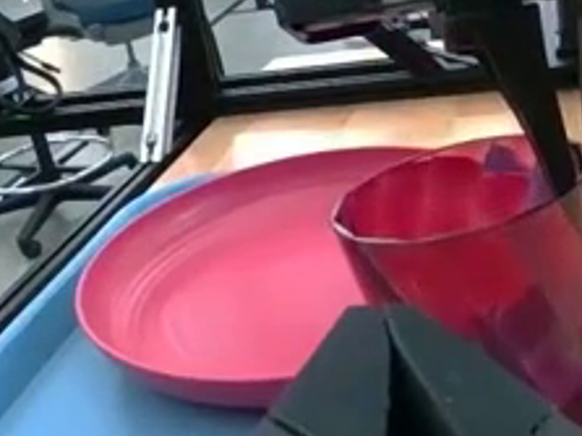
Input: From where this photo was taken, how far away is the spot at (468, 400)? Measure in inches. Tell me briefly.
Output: Maybe 3.0in.
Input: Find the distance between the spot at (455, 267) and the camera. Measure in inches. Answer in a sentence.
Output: That's 9.8in.
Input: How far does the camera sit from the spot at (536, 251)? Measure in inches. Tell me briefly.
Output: Approximately 9.9in.
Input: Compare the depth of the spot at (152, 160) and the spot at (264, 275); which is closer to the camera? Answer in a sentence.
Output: The spot at (264, 275) is in front.
